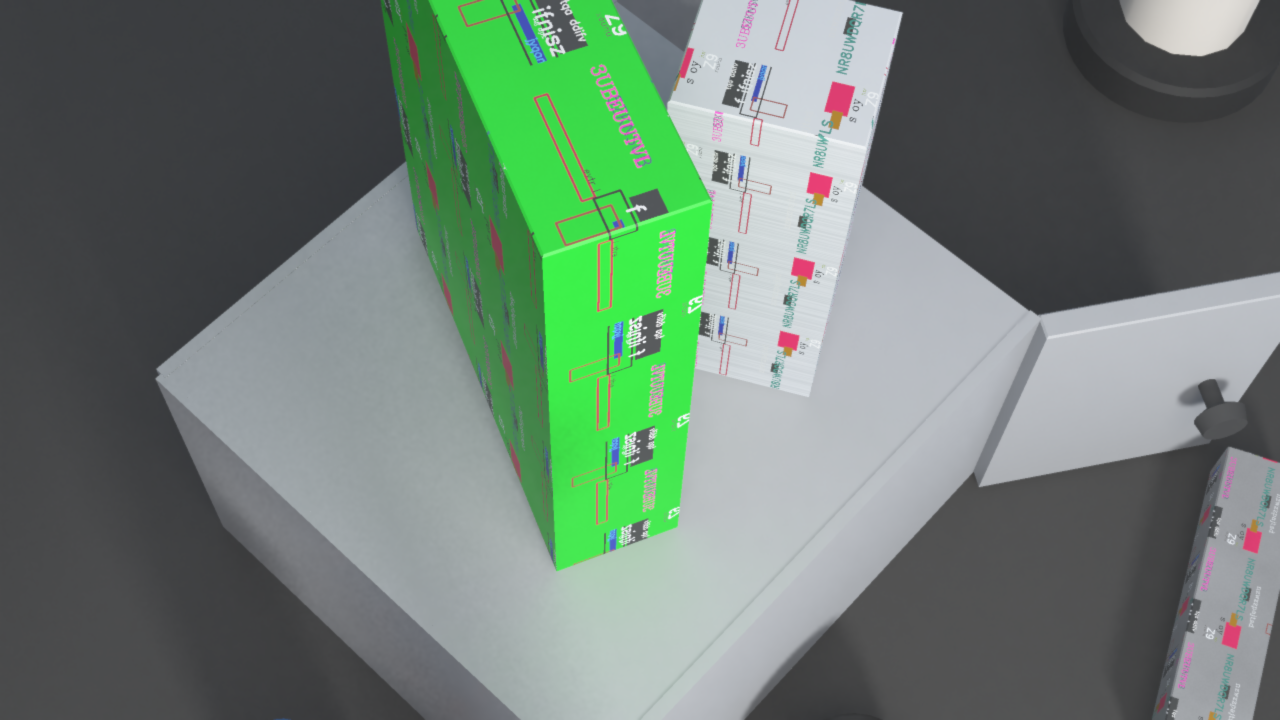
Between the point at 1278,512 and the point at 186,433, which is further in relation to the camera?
the point at 1278,512

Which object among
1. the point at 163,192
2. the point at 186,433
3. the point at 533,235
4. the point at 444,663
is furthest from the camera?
the point at 163,192

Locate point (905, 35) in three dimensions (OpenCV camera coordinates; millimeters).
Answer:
(175, -214, 1204)

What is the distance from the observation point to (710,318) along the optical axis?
0.833m

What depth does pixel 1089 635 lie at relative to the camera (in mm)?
1012

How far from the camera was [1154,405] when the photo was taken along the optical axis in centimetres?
99.7

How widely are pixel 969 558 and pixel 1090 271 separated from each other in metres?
0.210

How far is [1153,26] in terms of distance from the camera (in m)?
1.148

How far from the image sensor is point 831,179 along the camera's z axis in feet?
2.339

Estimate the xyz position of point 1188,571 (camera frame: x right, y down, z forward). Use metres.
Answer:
(0.307, 0.119, 1.025)

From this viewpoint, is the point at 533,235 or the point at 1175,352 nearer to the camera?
the point at 533,235

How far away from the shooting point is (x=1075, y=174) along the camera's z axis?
1.156 m

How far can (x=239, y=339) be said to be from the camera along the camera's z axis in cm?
88.1

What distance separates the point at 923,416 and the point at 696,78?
0.243 meters

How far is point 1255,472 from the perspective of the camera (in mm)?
1021

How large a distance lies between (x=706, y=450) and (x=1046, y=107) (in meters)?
0.445

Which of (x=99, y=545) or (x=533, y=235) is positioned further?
(x=99, y=545)

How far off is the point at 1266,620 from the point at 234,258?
24.82 inches

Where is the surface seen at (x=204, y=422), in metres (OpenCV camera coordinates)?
(-0.205, 0.029, 0.860)

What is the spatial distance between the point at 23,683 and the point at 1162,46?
30.72 inches

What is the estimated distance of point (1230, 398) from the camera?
101.1 centimetres

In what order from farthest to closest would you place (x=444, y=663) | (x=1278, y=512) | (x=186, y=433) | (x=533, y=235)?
(x=1278, y=512) > (x=186, y=433) > (x=444, y=663) > (x=533, y=235)

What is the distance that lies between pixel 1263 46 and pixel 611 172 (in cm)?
70.6
